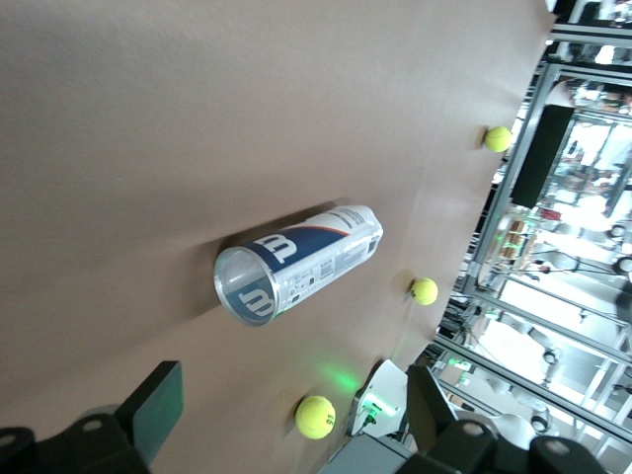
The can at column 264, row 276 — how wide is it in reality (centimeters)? roughly 7.0 centimeters
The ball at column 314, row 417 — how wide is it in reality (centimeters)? roughly 6.6 centimeters
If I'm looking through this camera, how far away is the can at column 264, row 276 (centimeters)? roughly 33.1 centimeters
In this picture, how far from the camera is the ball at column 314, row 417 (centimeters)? roughly 62.4 centimeters
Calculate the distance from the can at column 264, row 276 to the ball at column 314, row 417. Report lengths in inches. roughly 15.4 inches
